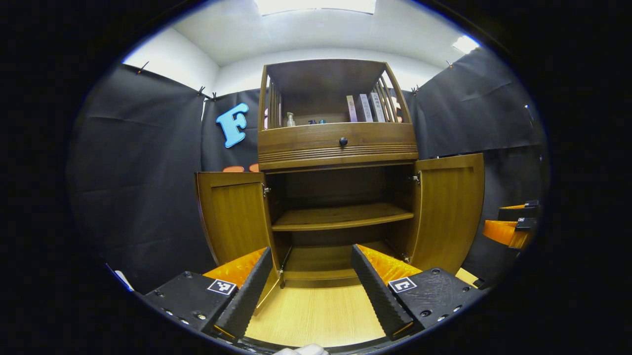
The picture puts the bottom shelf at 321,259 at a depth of 71.5 centimeters.
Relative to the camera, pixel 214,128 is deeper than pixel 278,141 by 43.5 centimeters.
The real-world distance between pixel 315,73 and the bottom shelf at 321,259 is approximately 104.4 centimeters.
